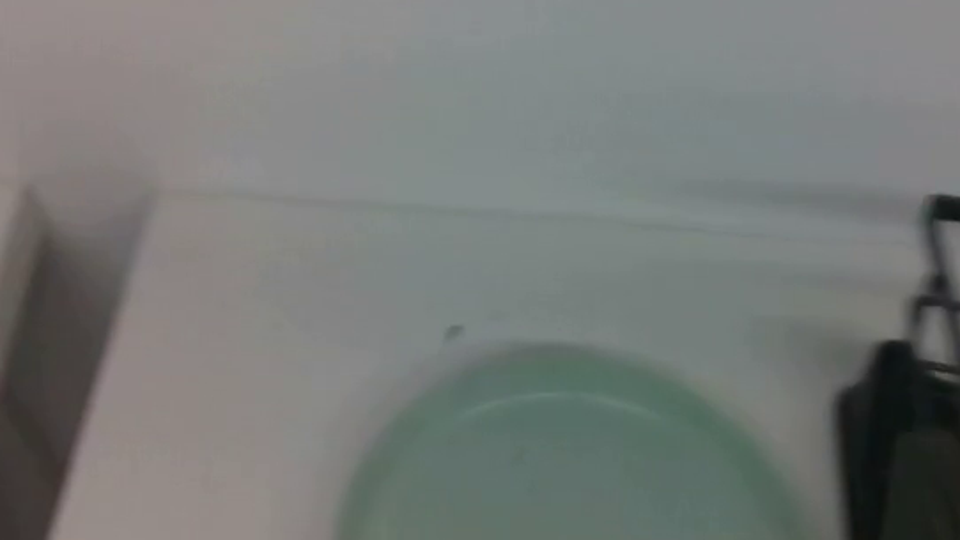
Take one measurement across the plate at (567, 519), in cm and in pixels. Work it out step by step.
Physical size ≈ 19.2 cm
Opposite edges: (344, 502), (794, 502)
Size in pixels = 794 − 344 = 450 px
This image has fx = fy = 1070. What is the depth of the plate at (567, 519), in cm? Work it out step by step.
Distance from the camera = focal length × physical size ÷ size in pixels = 1070 × 19.2 ÷ 450 = 45.7 cm
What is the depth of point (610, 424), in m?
0.487
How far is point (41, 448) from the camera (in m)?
0.609
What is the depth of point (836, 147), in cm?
54.4
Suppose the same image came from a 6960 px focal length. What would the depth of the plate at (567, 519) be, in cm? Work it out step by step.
Distance from the camera = focal length × physical size ÷ size in pixels = 6960 × 19.2 ÷ 450 = 297.0 cm
